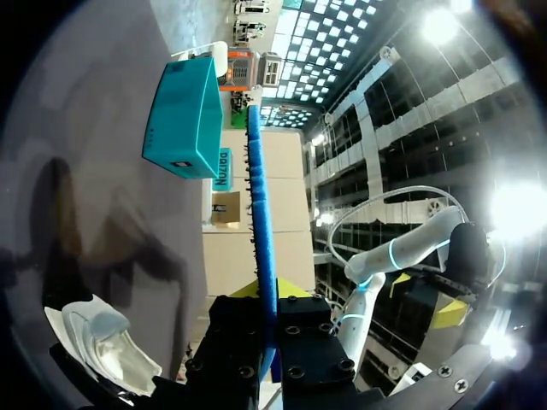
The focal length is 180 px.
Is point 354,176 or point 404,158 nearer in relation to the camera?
point 404,158

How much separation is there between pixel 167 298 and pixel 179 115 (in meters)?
0.51

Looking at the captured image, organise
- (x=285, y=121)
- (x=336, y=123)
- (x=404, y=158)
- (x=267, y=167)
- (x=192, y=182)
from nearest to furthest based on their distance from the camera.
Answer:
1. (x=192, y=182)
2. (x=267, y=167)
3. (x=404, y=158)
4. (x=336, y=123)
5. (x=285, y=121)

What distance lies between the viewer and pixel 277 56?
212.5cm

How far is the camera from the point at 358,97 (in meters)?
5.13

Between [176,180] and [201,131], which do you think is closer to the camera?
[176,180]

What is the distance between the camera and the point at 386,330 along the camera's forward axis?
157.82 inches

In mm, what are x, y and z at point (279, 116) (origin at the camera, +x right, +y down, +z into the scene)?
(321, -4225, 7466)

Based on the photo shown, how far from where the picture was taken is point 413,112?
10.656ft

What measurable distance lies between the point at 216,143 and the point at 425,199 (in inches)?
195.11

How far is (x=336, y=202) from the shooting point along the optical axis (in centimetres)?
680.2

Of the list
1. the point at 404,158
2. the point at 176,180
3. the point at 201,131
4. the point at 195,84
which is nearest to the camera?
the point at 195,84

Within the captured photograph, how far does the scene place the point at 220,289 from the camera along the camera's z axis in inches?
80.92

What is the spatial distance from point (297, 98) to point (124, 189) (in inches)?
336.14

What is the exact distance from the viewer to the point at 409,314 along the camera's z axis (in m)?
3.43

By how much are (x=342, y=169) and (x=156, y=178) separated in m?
6.73

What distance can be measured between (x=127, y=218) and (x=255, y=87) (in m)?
3.35

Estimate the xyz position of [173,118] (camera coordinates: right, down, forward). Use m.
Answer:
(-0.228, -0.210, 0.333)

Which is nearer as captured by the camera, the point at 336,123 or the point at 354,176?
the point at 354,176

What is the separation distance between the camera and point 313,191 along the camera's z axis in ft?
25.26

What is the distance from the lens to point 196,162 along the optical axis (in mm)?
432

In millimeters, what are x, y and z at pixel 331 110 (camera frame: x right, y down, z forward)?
(2616, -4368, 6837)

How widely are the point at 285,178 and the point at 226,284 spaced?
5.415ft
